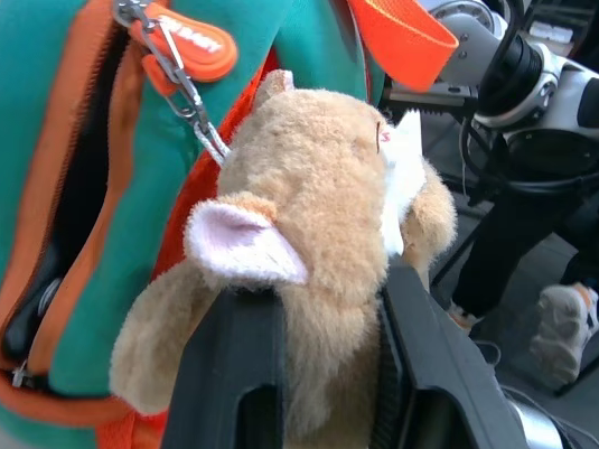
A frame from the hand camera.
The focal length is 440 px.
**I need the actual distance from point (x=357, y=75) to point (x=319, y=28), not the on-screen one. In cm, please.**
2.6

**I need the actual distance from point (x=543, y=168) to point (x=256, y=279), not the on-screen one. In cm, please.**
35.0

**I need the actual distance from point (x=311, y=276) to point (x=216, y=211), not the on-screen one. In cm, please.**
1.9

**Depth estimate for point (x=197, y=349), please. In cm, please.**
6.4

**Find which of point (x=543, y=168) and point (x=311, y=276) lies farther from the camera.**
point (x=543, y=168)

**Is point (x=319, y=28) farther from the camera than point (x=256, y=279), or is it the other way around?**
point (x=319, y=28)

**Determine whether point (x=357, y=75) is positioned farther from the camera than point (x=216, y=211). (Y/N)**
Y

